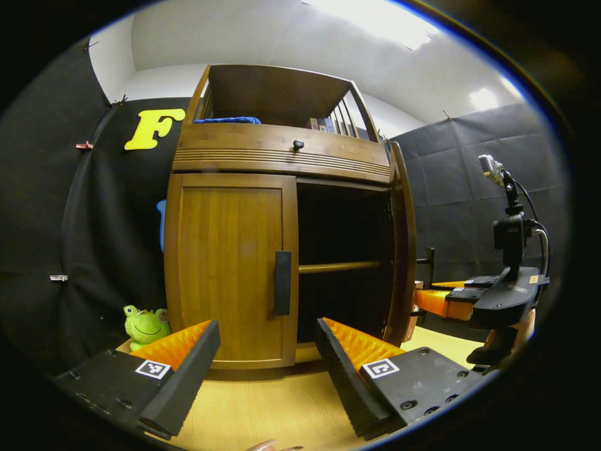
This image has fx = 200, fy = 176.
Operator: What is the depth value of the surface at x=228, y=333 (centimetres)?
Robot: 35.6 cm
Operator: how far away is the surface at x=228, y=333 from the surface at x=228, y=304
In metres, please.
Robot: 0.081 m
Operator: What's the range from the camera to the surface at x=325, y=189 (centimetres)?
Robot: 52.4 cm
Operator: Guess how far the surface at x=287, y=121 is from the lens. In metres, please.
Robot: 0.921 m
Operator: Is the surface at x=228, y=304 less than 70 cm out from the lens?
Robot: yes
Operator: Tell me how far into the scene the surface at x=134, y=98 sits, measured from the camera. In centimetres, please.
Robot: 68.5 cm
